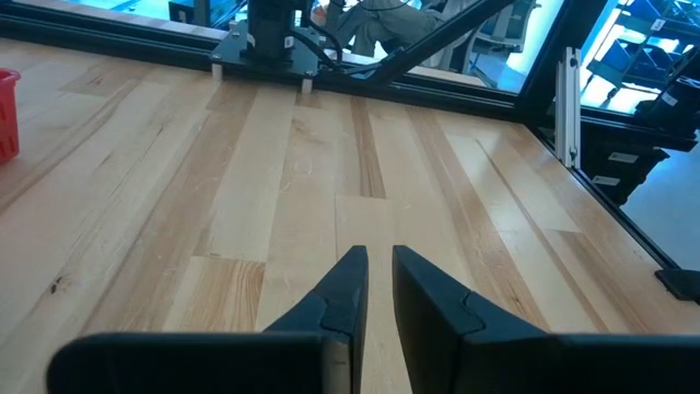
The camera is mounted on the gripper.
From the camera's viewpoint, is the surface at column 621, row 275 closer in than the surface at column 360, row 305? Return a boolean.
false

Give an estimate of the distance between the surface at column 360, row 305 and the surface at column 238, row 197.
~21.1 cm

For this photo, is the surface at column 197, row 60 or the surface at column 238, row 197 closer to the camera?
the surface at column 238, row 197

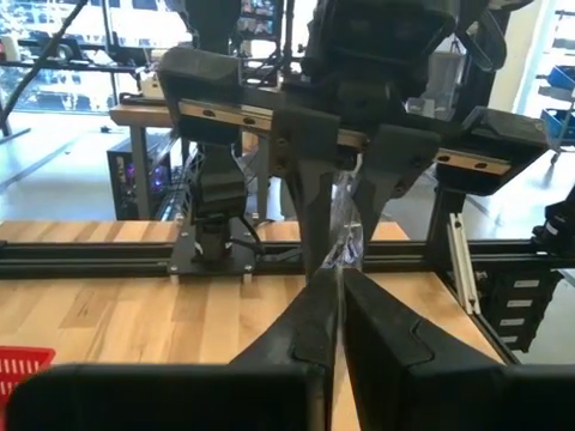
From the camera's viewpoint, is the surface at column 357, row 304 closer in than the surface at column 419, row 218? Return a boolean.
true

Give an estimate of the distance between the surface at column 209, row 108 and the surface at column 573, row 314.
~226.9 cm

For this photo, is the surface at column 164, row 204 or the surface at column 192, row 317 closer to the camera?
the surface at column 192, row 317

